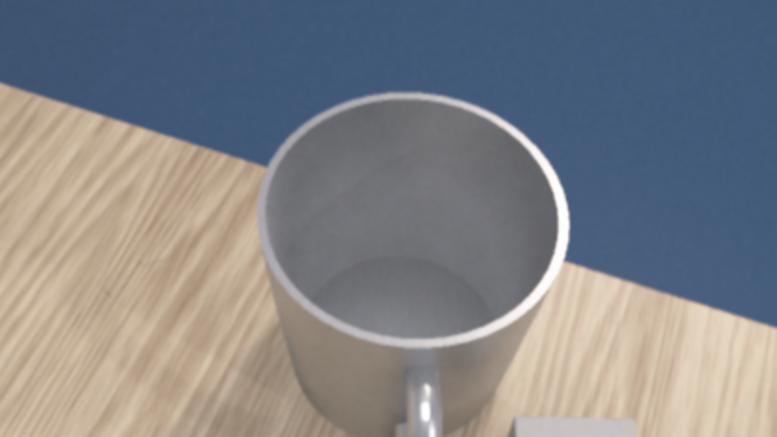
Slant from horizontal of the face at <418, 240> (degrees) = 85
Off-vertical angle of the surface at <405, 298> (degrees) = 90
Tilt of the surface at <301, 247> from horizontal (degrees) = 85
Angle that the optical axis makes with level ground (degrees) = 55
